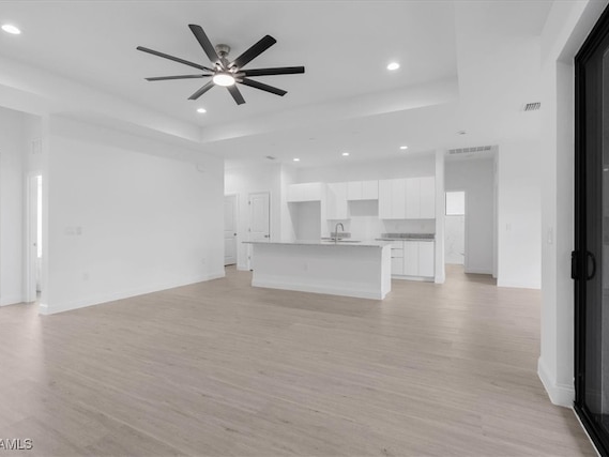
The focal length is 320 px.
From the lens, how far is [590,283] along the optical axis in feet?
6.37

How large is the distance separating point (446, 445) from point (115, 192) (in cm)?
547

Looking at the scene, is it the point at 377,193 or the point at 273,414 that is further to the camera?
the point at 377,193

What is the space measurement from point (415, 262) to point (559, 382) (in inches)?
196

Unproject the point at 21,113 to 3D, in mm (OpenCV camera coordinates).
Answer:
(-4597, -1862, 5184)

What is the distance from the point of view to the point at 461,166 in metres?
8.21

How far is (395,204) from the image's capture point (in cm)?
757

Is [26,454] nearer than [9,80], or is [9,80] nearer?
[26,454]

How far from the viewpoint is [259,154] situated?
719cm

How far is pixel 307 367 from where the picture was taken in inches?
107

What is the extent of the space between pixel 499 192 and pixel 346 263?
3418 millimetres

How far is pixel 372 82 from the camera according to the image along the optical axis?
13.7ft

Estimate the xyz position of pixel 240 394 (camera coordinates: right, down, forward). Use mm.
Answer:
(-456, 1177, 2280)

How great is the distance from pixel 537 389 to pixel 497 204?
16.6 feet

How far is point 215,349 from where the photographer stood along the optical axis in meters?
3.10

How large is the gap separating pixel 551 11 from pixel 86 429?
4126 millimetres

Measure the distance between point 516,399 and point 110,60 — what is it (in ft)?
16.2

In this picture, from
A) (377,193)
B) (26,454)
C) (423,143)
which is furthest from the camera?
(377,193)

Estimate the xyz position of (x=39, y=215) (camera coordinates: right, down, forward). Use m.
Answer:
(-4.49, -0.22, 5.39)

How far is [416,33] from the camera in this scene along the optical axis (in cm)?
308

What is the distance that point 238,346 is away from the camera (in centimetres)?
318

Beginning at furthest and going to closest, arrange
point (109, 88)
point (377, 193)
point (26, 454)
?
point (377, 193) > point (109, 88) > point (26, 454)

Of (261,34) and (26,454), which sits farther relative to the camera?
(261,34)
